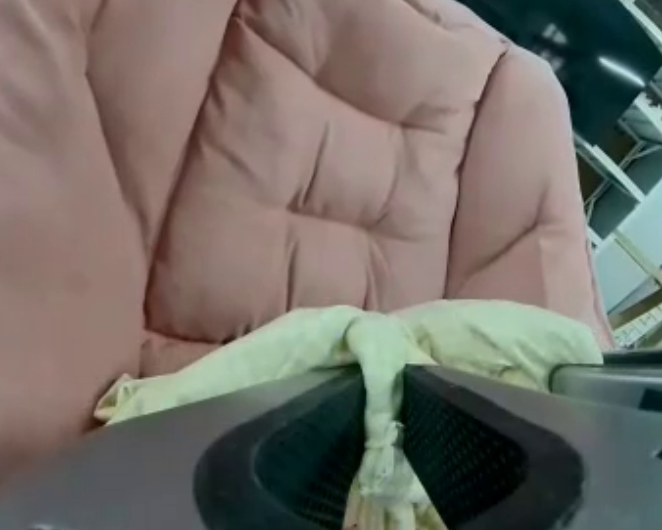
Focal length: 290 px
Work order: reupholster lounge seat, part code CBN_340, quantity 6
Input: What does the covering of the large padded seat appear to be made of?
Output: Soft fabric
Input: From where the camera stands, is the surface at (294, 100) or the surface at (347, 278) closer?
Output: surface at (294, 100)
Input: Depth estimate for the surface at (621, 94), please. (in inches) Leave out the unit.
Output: 36.6
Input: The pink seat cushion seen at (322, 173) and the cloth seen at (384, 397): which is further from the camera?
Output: pink seat cushion
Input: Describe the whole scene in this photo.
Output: A padded pink chair fills most of the view, with a pale yellow-green cloth bunched up in front of it. The dark jaws of a gripper at the bottom are around a hanging, twisted part of the cloth. Behind the chair on the right are a dark screen-like panel and some pale frames.
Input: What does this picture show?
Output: It shows a gripper with a light yellow-green cloth between its dark jaws, in front of a pink cushioned chair.
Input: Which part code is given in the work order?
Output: The part code is CBN_340.
